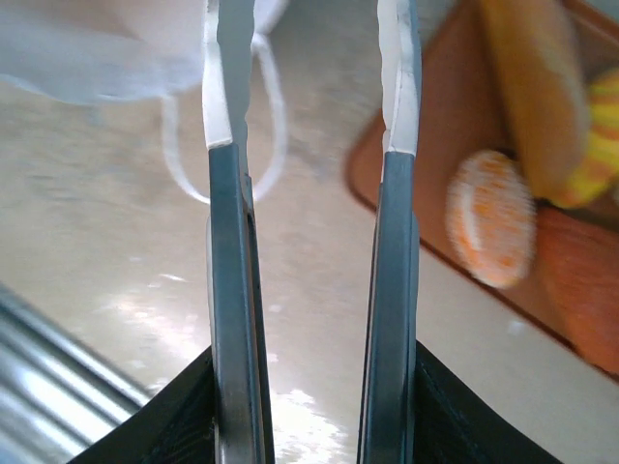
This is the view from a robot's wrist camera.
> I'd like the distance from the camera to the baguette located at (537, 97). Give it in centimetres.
About 28.1cm from the camera.
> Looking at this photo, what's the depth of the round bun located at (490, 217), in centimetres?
Around 29.1cm.
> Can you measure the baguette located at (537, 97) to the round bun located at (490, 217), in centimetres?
I get 9.6cm.
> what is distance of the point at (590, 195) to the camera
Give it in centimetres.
Roughly 31.4cm from the viewpoint.
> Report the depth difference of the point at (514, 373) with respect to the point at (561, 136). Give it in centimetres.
The point at (514, 373) is 5.4cm farther back.
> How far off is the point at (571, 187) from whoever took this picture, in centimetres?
Approximately 31.1cm.
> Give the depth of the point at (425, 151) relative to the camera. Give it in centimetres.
34.5cm.
